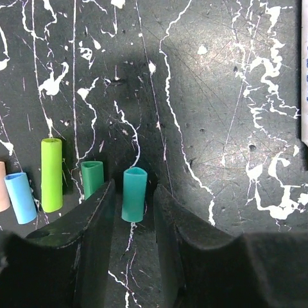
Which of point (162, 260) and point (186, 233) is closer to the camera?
point (186, 233)

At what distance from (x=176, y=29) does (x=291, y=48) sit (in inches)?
2.29

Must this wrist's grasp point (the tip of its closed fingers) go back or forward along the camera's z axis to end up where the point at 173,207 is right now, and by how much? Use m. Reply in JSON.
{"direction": "back", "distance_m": 0.047}

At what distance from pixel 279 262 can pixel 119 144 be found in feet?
0.390

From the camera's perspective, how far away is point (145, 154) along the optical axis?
0.478 ft

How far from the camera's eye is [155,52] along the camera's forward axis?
0.427 feet

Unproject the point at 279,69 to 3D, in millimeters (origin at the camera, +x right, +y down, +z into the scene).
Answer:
(64, -43, 132)

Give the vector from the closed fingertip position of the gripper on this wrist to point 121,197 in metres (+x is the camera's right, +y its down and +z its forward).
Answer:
(-0.008, 0.007, 0.005)

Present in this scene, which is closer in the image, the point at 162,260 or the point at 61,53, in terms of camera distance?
the point at 162,260

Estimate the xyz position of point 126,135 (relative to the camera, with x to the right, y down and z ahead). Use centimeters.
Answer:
(-1.6, -1.0, 14.3)

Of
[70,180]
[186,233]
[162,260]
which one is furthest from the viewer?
[70,180]

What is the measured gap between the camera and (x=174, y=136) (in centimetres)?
14.2

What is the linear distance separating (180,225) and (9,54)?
12.6cm

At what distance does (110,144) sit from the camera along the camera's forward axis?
144 mm

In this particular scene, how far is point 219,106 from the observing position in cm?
13.7

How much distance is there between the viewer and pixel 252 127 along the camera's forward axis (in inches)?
5.53

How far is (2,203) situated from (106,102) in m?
0.089

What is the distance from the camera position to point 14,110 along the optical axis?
13.9cm

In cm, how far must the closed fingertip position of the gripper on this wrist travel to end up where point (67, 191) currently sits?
4.2

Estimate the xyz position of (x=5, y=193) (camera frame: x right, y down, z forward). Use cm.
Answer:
(-9.1, 2.4, 14.8)

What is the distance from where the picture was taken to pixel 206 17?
0.411ft

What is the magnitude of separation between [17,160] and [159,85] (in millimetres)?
96

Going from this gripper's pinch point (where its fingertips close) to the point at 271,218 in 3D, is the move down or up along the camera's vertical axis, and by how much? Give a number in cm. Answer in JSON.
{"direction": "down", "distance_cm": 1.9}

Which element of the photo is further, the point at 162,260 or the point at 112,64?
the point at 112,64

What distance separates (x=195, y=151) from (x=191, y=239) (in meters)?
0.082

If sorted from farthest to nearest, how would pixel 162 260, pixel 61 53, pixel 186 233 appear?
pixel 61 53 → pixel 162 260 → pixel 186 233

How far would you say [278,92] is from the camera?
0.444 ft
